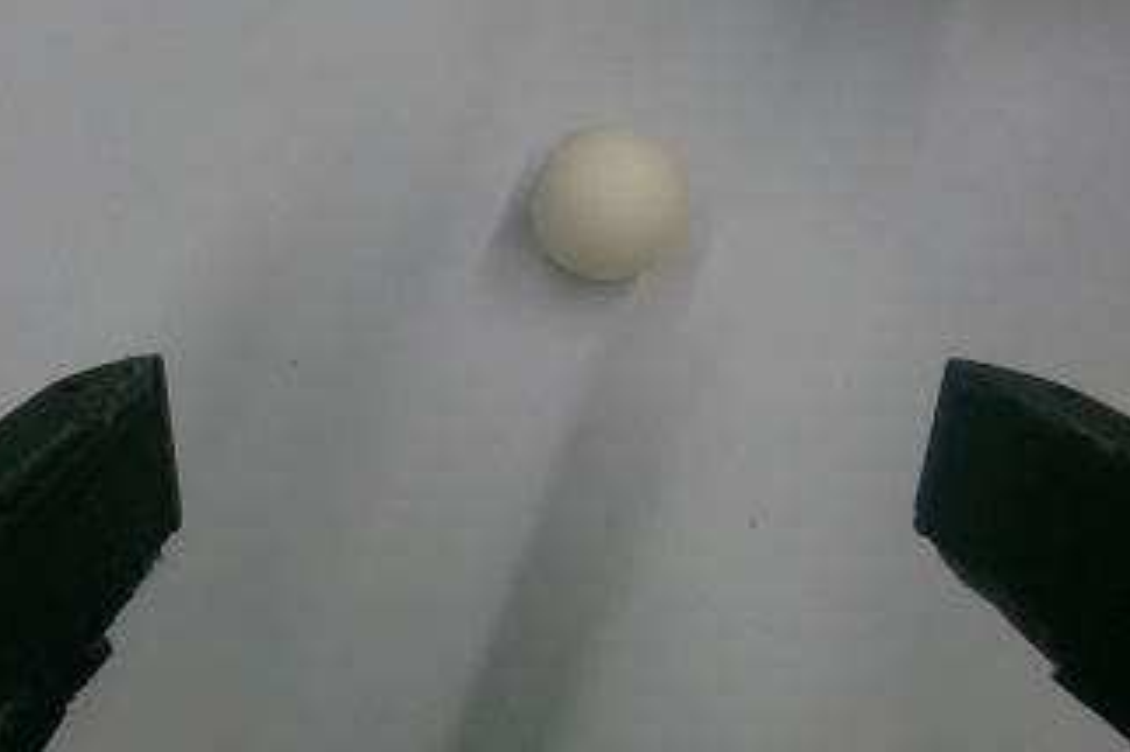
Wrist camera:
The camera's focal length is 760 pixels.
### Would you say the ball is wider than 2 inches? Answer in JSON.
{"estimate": false}

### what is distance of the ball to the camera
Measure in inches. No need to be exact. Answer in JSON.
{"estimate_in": 7}

